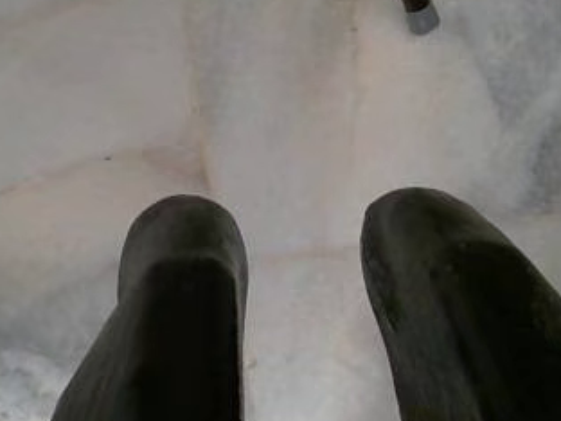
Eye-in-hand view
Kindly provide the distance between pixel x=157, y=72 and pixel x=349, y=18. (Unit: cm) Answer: 17.8
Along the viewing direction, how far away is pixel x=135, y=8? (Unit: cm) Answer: 63.2
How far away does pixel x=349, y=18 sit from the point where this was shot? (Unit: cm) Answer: 65.4
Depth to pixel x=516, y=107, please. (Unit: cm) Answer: 67.0
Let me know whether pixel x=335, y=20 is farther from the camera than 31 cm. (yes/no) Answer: yes
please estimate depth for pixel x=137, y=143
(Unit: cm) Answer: 63.0
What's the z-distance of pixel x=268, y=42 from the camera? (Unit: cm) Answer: 64.5
